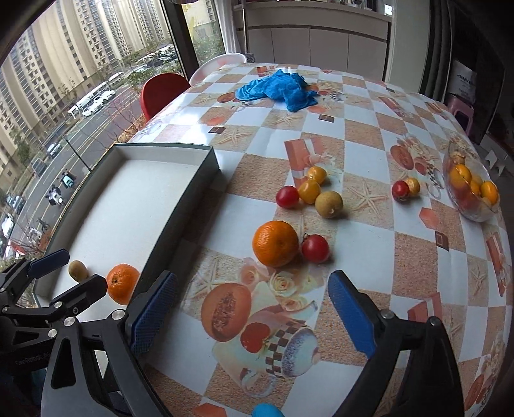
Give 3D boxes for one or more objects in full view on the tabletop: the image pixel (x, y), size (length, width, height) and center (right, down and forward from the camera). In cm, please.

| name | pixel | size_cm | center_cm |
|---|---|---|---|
| red cherry tomato | [315, 248] | [2.2, 2.0, 1.9] | [4.9, 3.6, 15.9] |
| red cherry tomato | [288, 197] | [2.1, 1.6, 1.9] | [2.9, -0.8, 19.2] |

